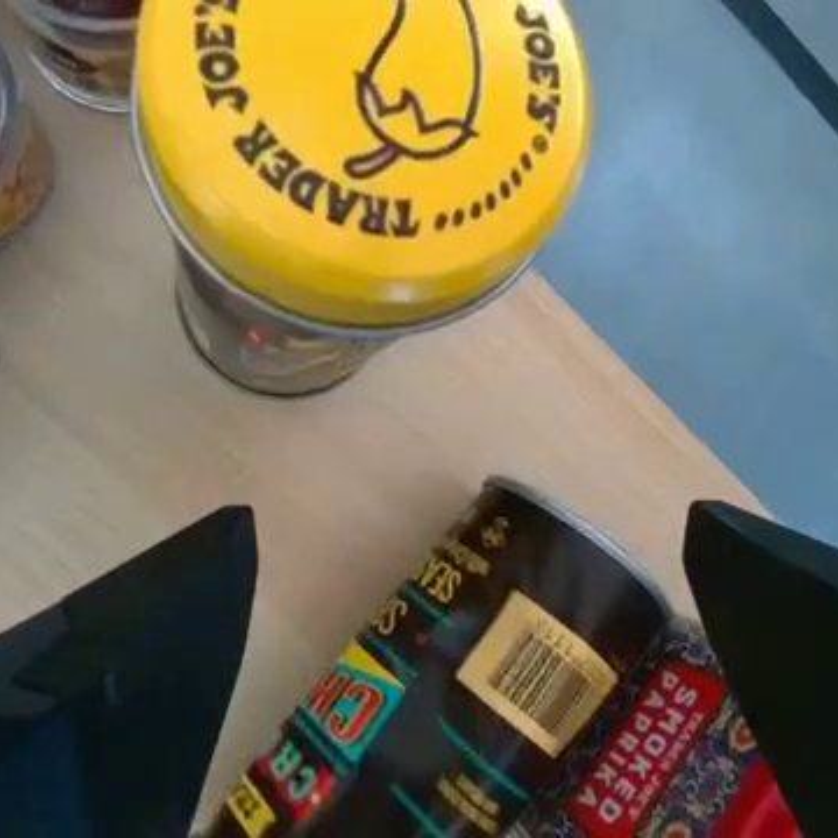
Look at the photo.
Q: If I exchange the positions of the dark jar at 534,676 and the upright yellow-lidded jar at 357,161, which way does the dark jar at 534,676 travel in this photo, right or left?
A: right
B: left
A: B
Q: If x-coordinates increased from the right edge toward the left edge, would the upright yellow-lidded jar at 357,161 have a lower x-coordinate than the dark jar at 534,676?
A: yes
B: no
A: B
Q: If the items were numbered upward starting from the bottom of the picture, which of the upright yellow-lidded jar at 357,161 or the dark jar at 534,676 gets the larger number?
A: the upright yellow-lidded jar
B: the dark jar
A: A
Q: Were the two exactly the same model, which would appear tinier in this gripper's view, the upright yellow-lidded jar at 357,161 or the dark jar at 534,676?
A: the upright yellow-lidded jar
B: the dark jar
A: B
